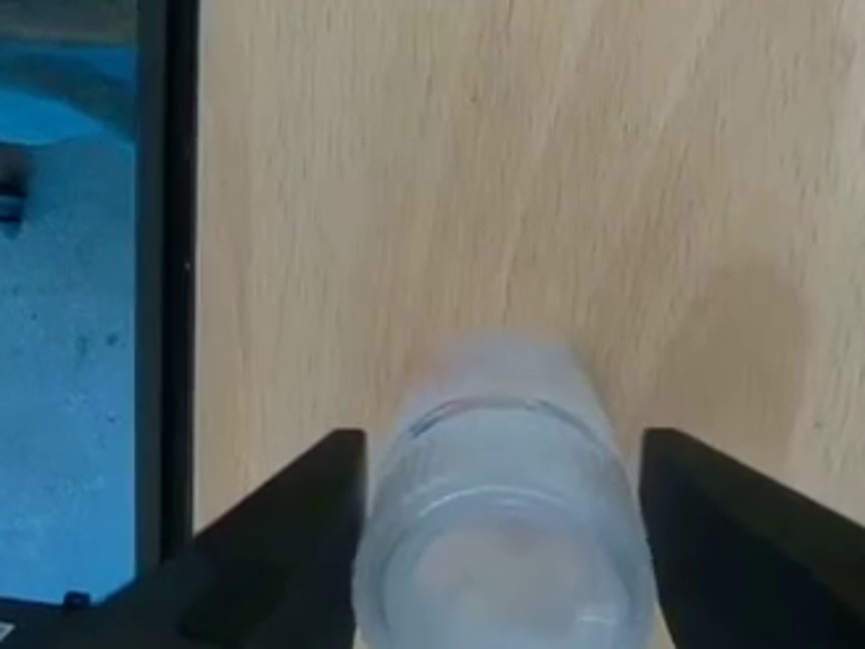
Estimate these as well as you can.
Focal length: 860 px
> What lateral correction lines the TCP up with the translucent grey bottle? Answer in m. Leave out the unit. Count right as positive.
-0.005
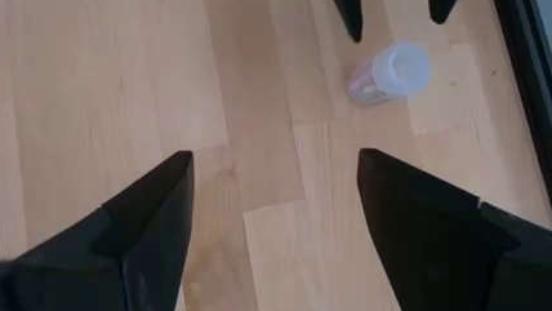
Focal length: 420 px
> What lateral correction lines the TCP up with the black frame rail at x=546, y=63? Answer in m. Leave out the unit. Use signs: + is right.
0.229
